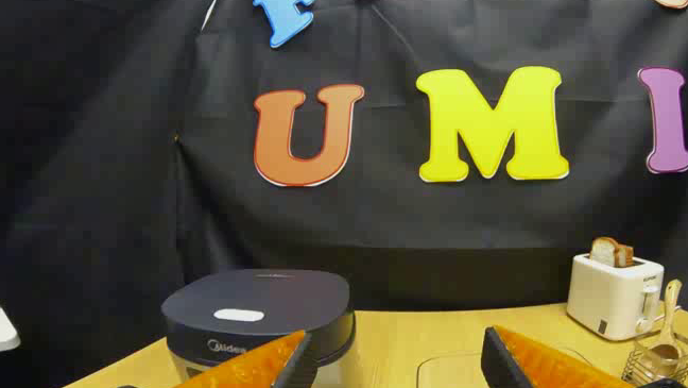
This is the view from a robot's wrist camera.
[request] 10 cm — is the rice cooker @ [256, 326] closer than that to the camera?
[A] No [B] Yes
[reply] A
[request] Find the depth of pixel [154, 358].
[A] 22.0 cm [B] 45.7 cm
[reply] B
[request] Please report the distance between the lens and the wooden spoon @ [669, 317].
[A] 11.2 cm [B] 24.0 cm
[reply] B
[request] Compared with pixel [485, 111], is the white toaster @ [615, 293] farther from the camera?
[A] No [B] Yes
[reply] A
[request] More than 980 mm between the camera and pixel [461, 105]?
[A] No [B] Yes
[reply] A
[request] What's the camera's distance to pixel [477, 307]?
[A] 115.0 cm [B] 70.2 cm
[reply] B
